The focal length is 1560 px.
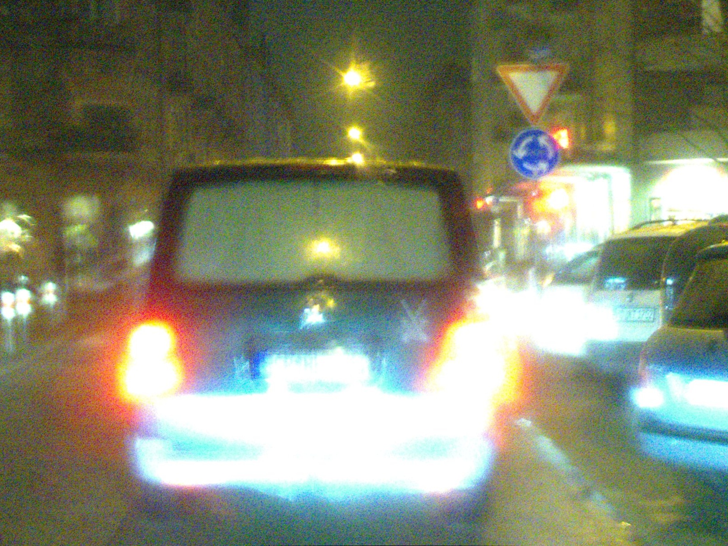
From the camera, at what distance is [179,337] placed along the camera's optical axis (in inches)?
295

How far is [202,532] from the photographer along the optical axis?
7497 millimetres

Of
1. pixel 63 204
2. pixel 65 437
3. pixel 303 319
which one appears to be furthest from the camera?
pixel 63 204

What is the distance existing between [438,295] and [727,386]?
1725 millimetres

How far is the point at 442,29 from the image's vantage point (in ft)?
60.2

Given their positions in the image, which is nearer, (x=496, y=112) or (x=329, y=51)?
(x=329, y=51)

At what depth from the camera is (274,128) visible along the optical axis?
7507 millimetres

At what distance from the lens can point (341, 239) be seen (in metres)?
7.55

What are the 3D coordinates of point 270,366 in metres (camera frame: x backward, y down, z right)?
(-7.42, 0.44, -0.45)

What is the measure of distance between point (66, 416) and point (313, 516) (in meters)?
6.62

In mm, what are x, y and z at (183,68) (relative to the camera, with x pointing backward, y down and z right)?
(-67299, -8788, -7809)

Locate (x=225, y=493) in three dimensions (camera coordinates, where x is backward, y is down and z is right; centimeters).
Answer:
(-737, 103, -65)

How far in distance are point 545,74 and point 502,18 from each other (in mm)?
828

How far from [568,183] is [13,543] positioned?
1135 cm

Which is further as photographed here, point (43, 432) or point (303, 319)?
point (43, 432)

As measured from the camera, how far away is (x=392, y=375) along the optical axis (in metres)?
7.47

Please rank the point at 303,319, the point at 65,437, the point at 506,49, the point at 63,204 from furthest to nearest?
the point at 63,204, the point at 506,49, the point at 65,437, the point at 303,319

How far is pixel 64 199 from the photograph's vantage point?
2052 inches

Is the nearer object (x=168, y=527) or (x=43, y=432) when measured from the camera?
(x=168, y=527)

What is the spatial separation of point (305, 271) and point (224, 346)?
527 millimetres

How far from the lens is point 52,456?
11.2 meters

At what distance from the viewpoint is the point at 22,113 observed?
5218cm

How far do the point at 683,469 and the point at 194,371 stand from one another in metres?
2.69
